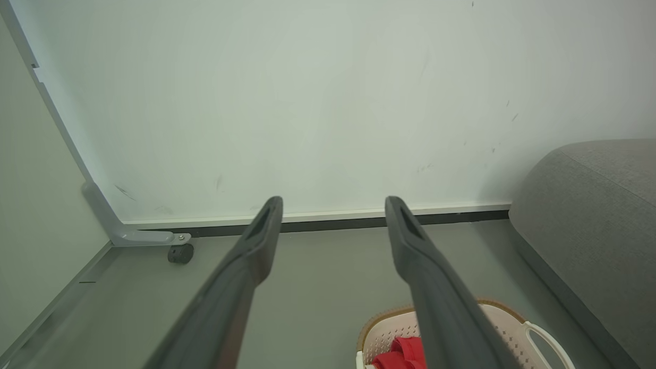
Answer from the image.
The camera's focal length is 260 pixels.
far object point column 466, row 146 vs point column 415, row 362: point column 466, row 146
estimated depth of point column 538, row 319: 53.3 cm
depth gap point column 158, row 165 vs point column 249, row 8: 14.3 cm
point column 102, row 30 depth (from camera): 50.5 cm
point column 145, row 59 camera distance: 53.7 cm
